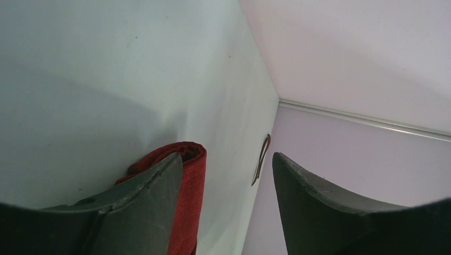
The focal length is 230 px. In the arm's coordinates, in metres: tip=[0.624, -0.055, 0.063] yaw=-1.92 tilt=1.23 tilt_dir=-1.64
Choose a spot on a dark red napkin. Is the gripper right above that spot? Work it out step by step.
Dark red napkin: at (191, 151)
Where the gripper would land: (163, 140)
Gap right in the image: about 0.010 m
Gap up in the image: about -0.013 m
Image right, in the arm's axes = (cos(yaw), sin(yaw)) = (cos(-1.92), sin(-1.92)) = (-0.342, -0.940)
Image up, in the arm's axes = (-sin(yaw), cos(yaw)) = (0.940, -0.342)
Move = gap right * image right + gap up * image up = 0.010 * (-0.342, -0.940) + (-0.013) * (0.940, -0.342) = (-0.016, -0.005) m
New position = tip + move = (0.624, -0.055) + (-0.016, -0.005) = (0.608, -0.060) m
Distance to move = sqrt((-0.016)^2 + (-0.005)^2) = 0.017 m
Lined up (within 0.02 m)? 0.017 < 0.02, so yes
